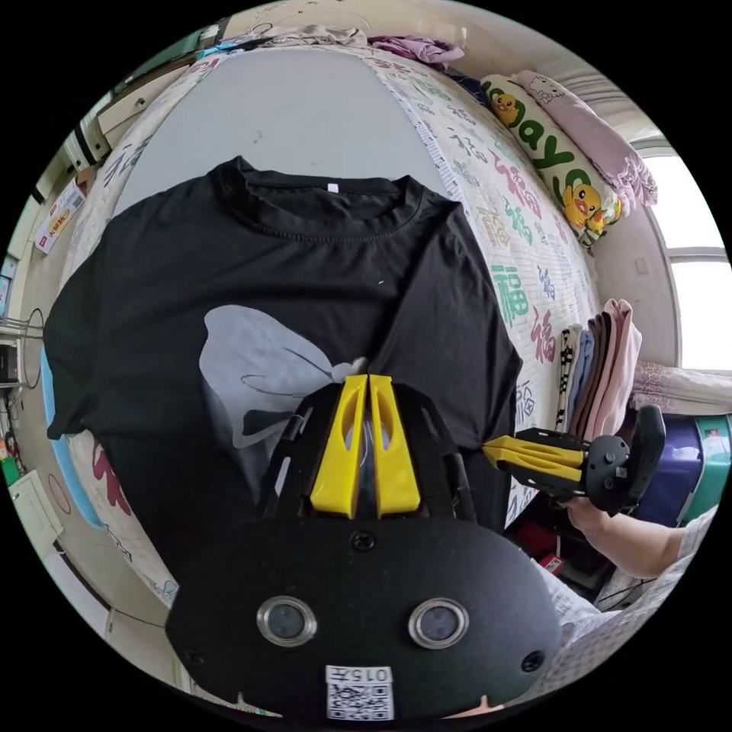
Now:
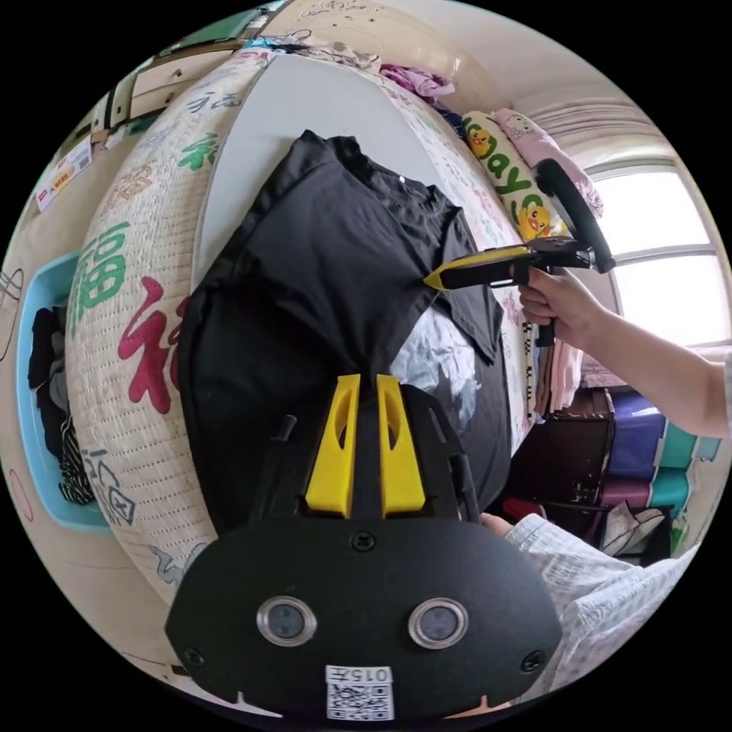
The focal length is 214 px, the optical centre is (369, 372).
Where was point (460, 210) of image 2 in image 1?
[456, 207]
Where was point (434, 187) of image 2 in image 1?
[408, 179]
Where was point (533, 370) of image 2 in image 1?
[565, 415]
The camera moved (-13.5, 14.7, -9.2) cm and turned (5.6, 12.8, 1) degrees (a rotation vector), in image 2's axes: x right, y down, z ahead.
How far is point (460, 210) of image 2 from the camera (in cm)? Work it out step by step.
In image 1: (456, 207)
Lens distortion: too large to triangulate
Depth ≈ 34.6 cm
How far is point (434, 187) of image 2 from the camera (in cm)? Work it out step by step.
In image 1: (408, 179)
Lens distortion: too large to triangulate
Depth ≈ 31.9 cm
